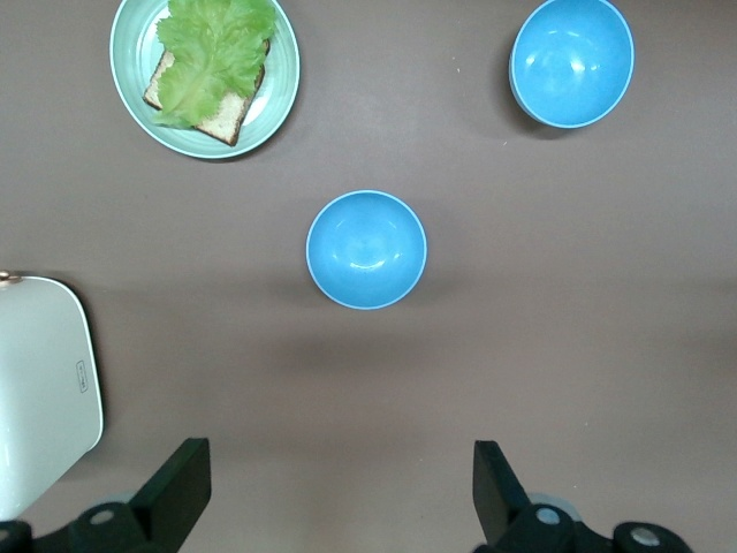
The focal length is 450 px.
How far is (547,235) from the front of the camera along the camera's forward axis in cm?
56.1

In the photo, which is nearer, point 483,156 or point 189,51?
point 189,51

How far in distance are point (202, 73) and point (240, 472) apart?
1.633 feet

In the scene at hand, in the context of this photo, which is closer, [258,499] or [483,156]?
[483,156]

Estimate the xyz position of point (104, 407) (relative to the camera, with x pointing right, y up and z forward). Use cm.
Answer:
(-34.6, -16.3, 57.2)

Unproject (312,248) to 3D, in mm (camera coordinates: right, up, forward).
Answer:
(-67, 38, 506)

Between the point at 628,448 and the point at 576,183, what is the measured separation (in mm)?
383

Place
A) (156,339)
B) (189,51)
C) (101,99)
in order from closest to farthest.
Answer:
1. (189,51)
2. (101,99)
3. (156,339)

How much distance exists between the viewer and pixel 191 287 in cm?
54.8

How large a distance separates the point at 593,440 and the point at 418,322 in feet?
1.01

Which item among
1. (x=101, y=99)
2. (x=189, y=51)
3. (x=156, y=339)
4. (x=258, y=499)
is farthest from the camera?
(x=258, y=499)

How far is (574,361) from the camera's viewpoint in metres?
0.60

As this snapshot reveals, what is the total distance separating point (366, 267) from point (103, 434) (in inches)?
16.15

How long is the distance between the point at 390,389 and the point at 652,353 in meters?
0.36

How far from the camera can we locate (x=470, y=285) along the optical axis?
22.35 inches

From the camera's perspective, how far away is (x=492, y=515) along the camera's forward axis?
0.410ft

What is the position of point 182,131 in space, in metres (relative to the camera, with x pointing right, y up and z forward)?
(-0.215, 0.169, 0.503)

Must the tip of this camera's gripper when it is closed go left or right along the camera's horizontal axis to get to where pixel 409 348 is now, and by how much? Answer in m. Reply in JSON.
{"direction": "right", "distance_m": 0.059}

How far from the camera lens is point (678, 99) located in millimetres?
537

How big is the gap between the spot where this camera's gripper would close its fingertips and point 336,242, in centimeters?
38.4

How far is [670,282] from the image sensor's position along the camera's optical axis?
582mm

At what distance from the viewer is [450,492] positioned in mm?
625

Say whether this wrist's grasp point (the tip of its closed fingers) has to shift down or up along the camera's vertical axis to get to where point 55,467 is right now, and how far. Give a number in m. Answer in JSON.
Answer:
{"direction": "down", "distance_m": 0.135}

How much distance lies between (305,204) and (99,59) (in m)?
0.28

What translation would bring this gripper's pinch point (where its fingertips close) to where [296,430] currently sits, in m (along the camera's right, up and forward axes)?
(-0.090, -0.136, 0.429)

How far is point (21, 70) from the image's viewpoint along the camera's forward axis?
490mm

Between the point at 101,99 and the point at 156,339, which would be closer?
the point at 101,99
